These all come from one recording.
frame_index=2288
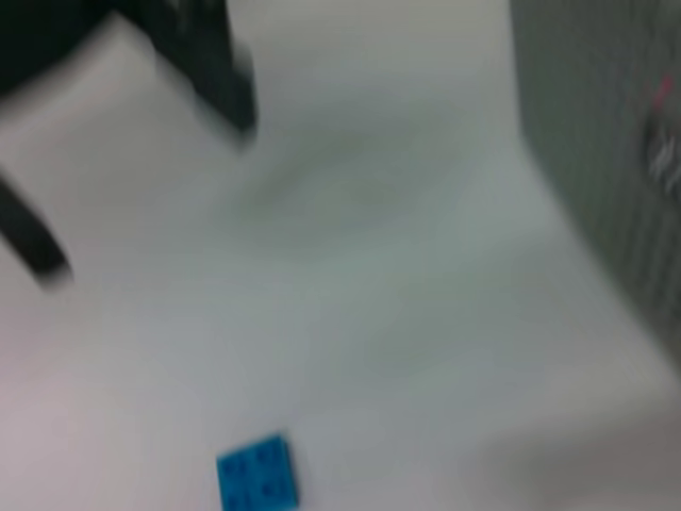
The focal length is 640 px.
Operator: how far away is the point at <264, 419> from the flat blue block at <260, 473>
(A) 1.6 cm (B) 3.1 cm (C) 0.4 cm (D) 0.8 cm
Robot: (B) 3.1 cm
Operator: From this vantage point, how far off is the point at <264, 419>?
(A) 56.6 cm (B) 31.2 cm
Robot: (B) 31.2 cm
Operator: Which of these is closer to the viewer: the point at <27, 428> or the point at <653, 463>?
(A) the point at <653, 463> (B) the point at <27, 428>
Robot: (A) the point at <653, 463>
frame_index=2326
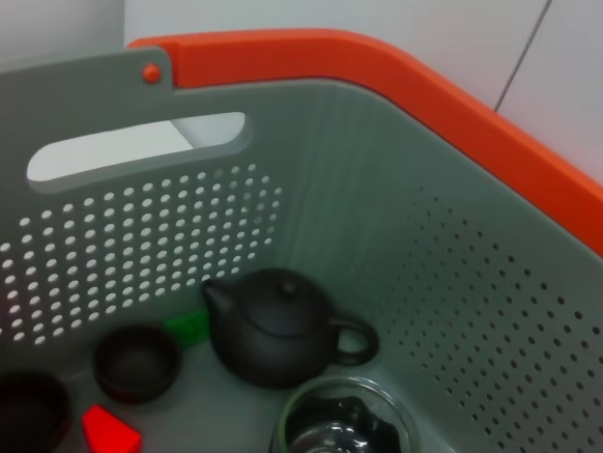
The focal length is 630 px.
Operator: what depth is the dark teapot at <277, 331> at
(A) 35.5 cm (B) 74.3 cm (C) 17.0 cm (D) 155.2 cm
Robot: (A) 35.5 cm
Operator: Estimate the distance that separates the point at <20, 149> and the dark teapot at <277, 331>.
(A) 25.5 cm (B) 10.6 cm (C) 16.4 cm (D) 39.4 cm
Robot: (C) 16.4 cm
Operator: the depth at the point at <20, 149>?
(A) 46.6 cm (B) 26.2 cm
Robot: (B) 26.2 cm
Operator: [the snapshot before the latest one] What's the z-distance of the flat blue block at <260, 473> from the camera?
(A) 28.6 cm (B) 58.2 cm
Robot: (A) 28.6 cm
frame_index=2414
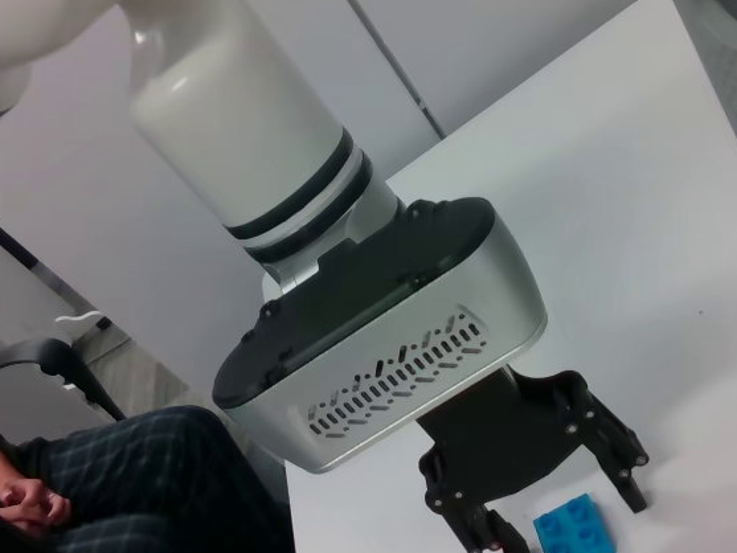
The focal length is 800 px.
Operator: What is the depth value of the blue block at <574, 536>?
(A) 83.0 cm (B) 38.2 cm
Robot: (B) 38.2 cm
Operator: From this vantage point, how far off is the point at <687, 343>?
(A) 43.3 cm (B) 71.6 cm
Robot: (A) 43.3 cm
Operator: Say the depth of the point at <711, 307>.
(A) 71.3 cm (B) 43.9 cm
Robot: (B) 43.9 cm
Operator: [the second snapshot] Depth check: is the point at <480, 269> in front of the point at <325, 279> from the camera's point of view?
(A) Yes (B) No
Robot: (A) Yes
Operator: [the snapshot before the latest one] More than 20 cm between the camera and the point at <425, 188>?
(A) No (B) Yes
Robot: (B) Yes
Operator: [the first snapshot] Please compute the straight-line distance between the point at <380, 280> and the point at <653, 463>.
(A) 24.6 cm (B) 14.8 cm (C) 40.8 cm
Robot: (B) 14.8 cm
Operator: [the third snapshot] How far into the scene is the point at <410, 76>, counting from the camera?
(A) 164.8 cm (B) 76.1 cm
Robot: (B) 76.1 cm
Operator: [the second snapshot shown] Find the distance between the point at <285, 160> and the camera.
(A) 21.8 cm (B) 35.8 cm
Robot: (B) 35.8 cm
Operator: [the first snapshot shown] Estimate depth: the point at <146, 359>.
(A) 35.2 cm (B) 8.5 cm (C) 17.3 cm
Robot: (A) 35.2 cm
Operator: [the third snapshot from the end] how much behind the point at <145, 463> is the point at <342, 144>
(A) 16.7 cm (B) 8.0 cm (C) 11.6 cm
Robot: (B) 8.0 cm
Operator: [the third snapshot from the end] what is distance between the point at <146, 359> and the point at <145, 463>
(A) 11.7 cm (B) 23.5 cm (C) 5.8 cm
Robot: (C) 5.8 cm
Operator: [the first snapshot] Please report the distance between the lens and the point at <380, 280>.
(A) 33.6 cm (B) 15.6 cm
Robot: (A) 33.6 cm
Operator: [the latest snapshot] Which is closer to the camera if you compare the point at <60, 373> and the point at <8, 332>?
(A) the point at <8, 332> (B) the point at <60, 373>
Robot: (B) the point at <60, 373>
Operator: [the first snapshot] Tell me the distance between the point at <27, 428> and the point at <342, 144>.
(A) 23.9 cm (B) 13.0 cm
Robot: (A) 23.9 cm
